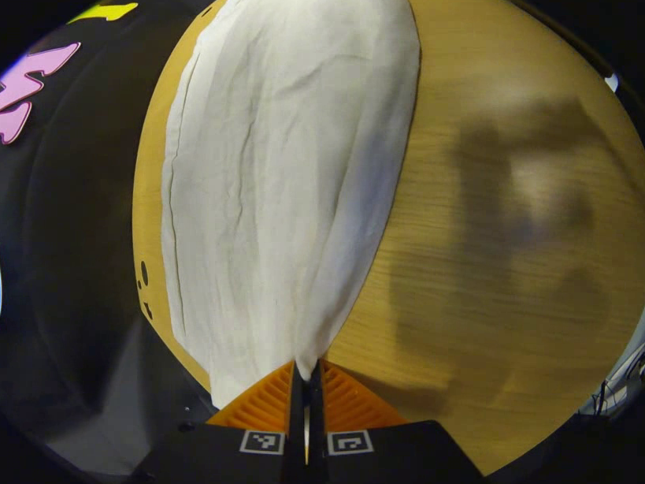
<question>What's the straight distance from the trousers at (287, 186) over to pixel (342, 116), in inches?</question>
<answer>Approximately 2.2 inches.</answer>
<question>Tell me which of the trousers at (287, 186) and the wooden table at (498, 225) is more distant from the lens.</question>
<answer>The trousers is further.</answer>
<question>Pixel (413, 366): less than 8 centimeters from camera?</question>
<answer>no</answer>
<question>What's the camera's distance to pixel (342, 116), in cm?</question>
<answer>11.6 centimeters or so.</answer>
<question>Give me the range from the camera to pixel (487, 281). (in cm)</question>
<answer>It's about 8.5 centimeters away.</answer>
